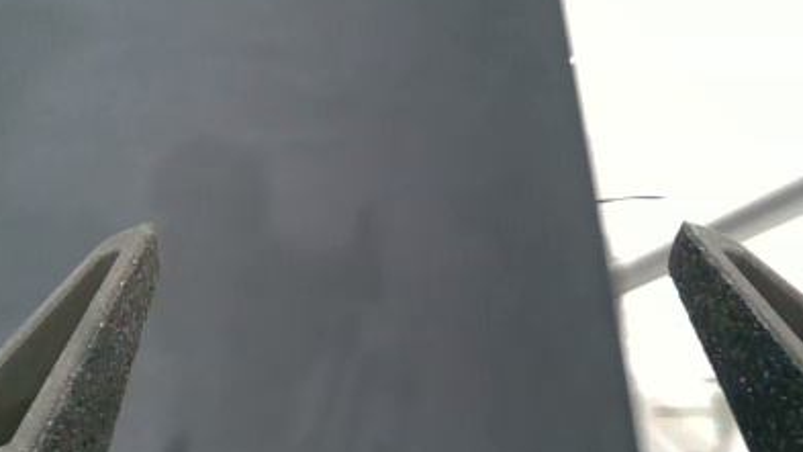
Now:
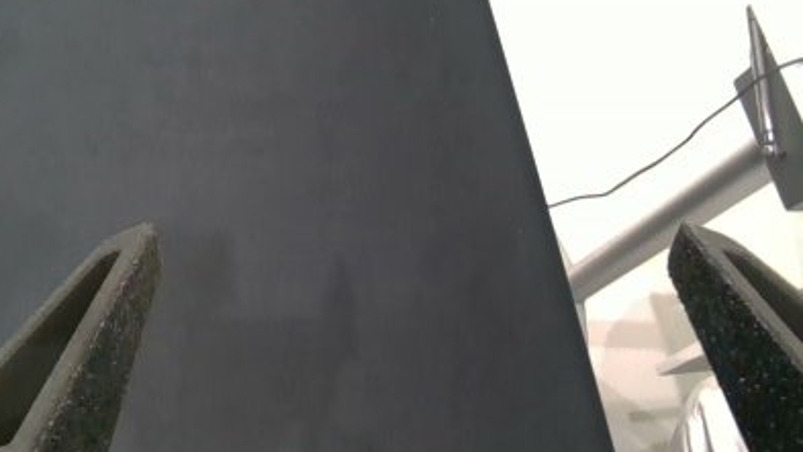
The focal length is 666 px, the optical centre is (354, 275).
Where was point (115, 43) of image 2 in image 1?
[178, 27]
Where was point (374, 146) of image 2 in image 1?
[435, 154]
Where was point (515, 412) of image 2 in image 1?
[551, 444]
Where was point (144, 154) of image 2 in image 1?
[200, 150]
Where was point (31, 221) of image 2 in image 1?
[85, 216]
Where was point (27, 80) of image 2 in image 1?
[88, 64]
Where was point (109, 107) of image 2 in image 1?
[168, 97]
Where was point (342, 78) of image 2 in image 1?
[408, 78]
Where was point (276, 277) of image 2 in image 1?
[324, 288]
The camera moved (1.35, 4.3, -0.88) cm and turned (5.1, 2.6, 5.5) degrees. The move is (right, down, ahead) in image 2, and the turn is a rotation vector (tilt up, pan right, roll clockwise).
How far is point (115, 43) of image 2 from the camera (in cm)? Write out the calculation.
Same point in image 1: (178, 27)
Lens distortion: small
With the camera's turn undone = (178, 27) rotated by (-5.1, -2.6, -5.5) degrees = (131, 109)
Disparity in y = 109 - 43 = 66 px
Pixels from centre = 109 - 275 = -166 px
Depth = (focal length * move down - pixels from centre * move ahead) / disparity = (666 * 4.3 - (-166) * (-0.88)) / 66 = (2863.8 - 146.08) / 66 = 2717.72 / 66 = 41.2 cm
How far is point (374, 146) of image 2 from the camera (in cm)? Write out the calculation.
Same point in image 1: (435, 154)
Lens distortion: small
With the camera's turn undone = (435, 154) rotated by (-5.1, -2.6, -5.5) degrees = (395, 209)
Disparity in y = 209 - 146 = 63 px
Pixels from centre = 209 - 275 = -66 px
Depth = (focal length * move down - pixels from centre * move ahead) / disparity = (666 * 4.3 - (-66) * (-0.88)) / 63 = (2863.8 - 58.08) / 63 = 2805.72 / 63 = 44.5 cm
